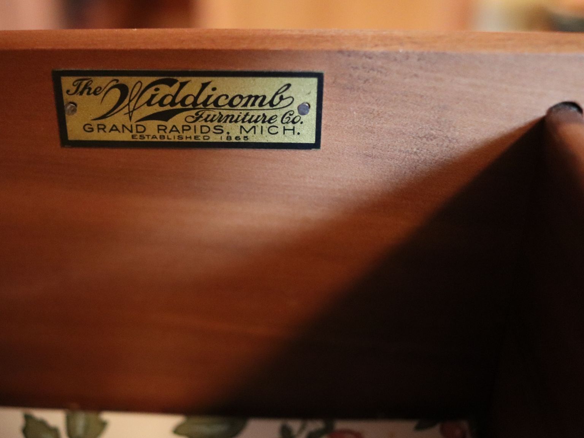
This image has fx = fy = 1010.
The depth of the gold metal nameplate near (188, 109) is 24.3 cm.
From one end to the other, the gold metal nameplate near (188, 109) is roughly 6.3 cm.
